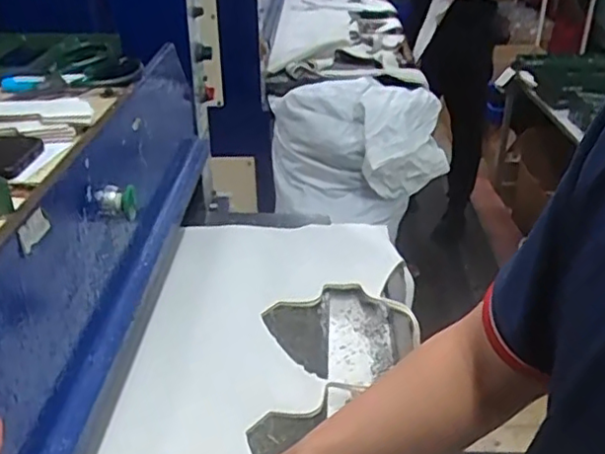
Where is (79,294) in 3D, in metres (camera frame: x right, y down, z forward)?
(-0.208, 0.063, 0.597)

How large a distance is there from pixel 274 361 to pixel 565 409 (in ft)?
2.47

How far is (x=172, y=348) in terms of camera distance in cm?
90.2

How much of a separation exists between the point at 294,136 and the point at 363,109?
0.646ft

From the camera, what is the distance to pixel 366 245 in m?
1.14

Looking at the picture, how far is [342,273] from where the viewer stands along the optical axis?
1.12 m

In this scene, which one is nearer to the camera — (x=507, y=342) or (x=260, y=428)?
(x=507, y=342)

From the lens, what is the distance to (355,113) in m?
1.60

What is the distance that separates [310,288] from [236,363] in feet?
0.67

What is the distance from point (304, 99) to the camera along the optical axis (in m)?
1.67

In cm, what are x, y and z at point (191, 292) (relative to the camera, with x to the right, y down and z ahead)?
(-16.2, 9.6, 93.6)

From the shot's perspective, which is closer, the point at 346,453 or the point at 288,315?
the point at 346,453

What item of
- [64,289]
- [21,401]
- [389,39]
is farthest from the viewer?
[389,39]

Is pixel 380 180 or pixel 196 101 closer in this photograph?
pixel 196 101

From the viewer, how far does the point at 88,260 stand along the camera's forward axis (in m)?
0.62

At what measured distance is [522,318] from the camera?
1.335ft

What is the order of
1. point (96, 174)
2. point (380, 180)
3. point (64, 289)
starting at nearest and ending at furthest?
point (64, 289) < point (96, 174) < point (380, 180)

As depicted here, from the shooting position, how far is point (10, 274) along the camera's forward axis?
456mm

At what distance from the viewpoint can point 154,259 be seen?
79.7 cm

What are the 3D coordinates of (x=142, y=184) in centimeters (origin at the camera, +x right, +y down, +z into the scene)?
(-20.2, -5.4, 80.9)

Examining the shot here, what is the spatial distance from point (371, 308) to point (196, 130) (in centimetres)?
45.4

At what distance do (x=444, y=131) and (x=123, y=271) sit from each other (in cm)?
180.0

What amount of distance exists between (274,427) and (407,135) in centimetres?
100.8
